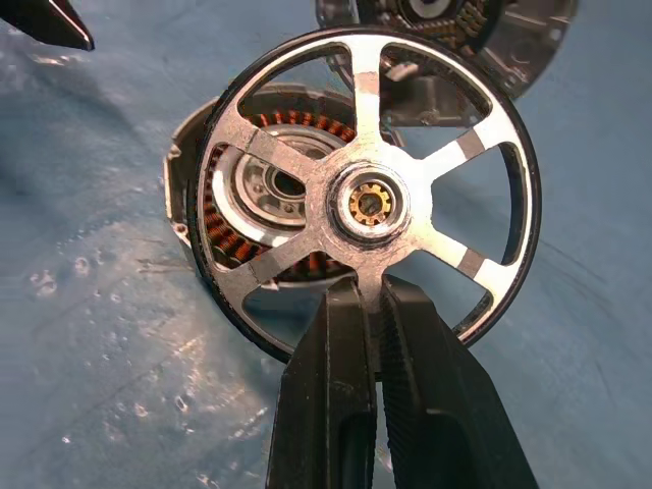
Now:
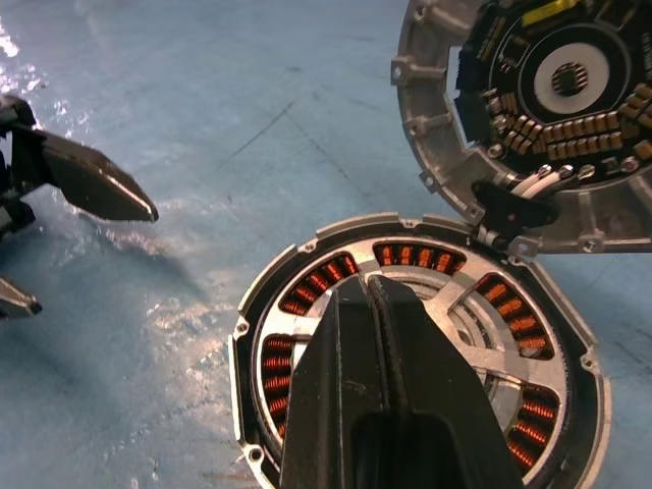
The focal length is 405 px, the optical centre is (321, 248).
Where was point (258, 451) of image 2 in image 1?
[183, 227]
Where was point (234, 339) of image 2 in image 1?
[169, 159]
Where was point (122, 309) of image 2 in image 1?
[65, 141]
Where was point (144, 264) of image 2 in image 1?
[84, 107]
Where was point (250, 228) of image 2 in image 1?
[183, 89]
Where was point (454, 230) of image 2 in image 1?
[346, 104]
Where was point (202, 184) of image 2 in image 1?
[139, 44]
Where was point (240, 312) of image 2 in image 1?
[175, 140]
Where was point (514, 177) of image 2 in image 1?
[389, 64]
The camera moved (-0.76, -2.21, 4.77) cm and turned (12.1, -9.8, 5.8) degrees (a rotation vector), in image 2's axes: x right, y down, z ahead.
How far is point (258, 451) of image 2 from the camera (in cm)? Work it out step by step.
Same point in image 1: (183, 227)
Lens distortion: small
With the camera's turn undone = (183, 227) rotated by (-12.1, 9.8, -5.8) degrees = (258, 323)
Disparity in y = 323 - 451 = -128 px
Pixels from centre = 323 - 248 = 75 px
Depth = (focal length * move down - pixels from centre * move ahead) / disparity = (405 * (-2.21) - 75 * 4.77) / (-128) = (-895.05 - 357.75) / (-128) = -1252.8 / (-128) = 9.8 cm
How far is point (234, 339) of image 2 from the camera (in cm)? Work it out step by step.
Same point in image 1: (169, 159)
Lens distortion: small
With the camera's turn undone = (169, 159) rotated by (-12.1, 9.8, -5.8) degrees = (243, 259)
Disparity in y = 259 - 339 = -80 px
Pixels from centre = 259 - 248 = 11 px
Depth = (focal length * move down - pixels from centre * move ahead) / disparity = (405 * (-2.21) - 11 * 4.77) / (-80) = (-895.05 - 52.47) / (-80) = -947.52 / (-80) = 11.8 cm
